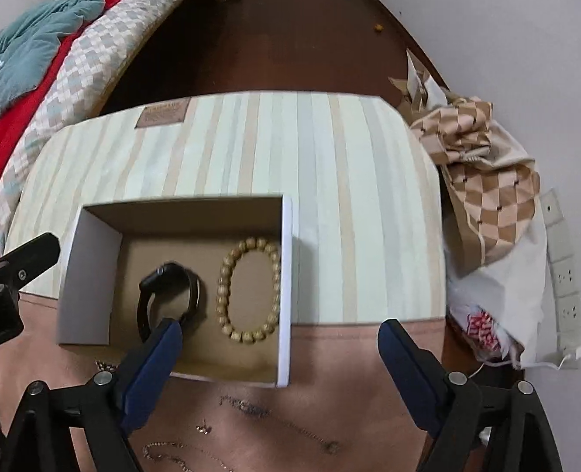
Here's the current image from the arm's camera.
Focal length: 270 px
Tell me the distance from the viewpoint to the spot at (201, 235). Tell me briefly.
The spot at (201, 235) lies at roughly 24.1 cm from the camera.

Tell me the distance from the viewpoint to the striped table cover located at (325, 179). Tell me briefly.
The striped table cover located at (325, 179) lies at roughly 26.3 cm from the camera.

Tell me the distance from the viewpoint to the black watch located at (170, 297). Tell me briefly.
The black watch located at (170, 297) lies at roughly 22.4 cm from the camera.

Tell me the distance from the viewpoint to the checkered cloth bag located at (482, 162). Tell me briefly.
The checkered cloth bag located at (482, 162) lies at roughly 50.5 cm from the camera.

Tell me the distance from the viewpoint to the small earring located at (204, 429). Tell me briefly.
The small earring located at (204, 429) lies at roughly 18.2 cm from the camera.

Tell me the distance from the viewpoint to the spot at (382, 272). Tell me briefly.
The spot at (382, 272) lies at roughly 23.0 cm from the camera.

